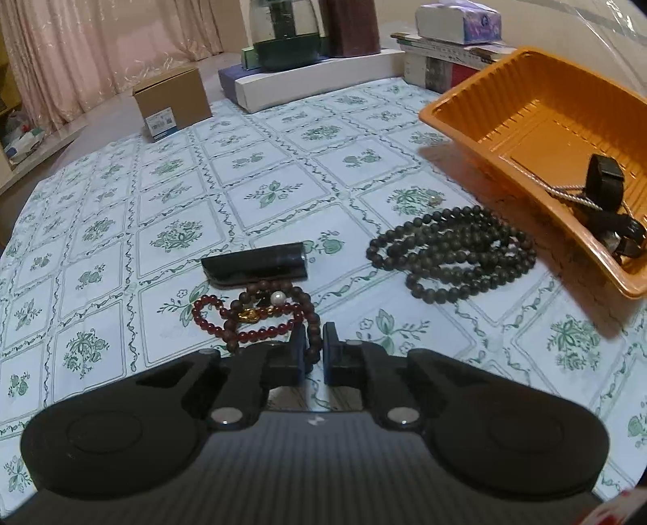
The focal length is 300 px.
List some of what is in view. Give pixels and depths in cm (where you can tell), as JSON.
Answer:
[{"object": "cardboard box", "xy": [172, 103], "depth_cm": 44.1}, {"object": "black case", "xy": [257, 265], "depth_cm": 19.8}, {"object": "white flat box", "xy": [316, 83], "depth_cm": 48.2}, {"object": "red bead bracelet", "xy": [227, 323]}, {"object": "brown bead bracelet", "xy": [311, 323]}, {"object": "long dark bead necklace", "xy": [449, 250]}]

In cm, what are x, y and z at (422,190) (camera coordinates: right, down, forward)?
(9.7, -6.0, 25.8)

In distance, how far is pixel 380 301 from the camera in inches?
7.22

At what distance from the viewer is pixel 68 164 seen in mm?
502

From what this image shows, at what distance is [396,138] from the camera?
13.12 inches

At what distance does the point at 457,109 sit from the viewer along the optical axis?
0.904 feet

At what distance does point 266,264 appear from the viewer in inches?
7.80

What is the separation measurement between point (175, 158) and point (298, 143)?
185 mm

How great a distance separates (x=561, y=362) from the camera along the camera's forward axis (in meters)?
0.13

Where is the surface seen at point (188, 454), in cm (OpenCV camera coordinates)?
(-2.5, 3.8, 4.5)

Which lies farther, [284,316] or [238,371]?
[284,316]

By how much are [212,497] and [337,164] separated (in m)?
0.30

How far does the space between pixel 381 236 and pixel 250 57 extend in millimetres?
528

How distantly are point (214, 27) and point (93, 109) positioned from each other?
93.0 cm

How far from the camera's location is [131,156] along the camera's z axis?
43.1 cm

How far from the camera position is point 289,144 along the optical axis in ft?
1.15

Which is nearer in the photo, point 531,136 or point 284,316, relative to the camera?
point 284,316

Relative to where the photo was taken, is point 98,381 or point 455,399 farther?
point 98,381
